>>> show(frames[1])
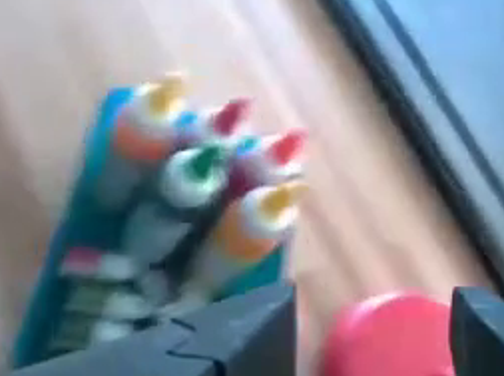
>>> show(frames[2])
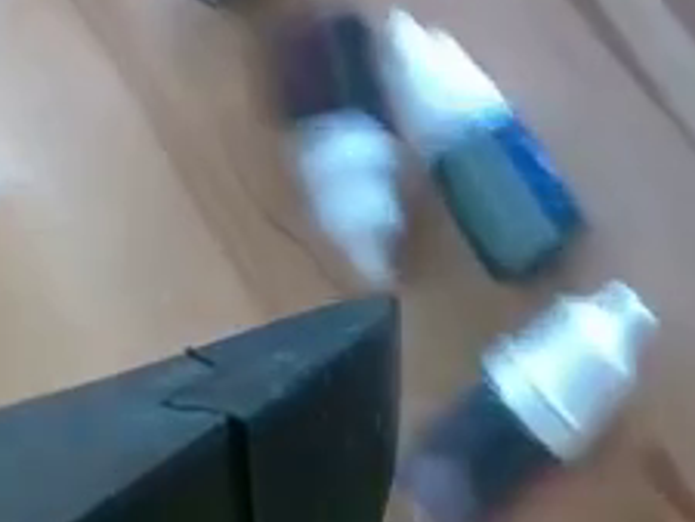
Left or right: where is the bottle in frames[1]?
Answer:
Left
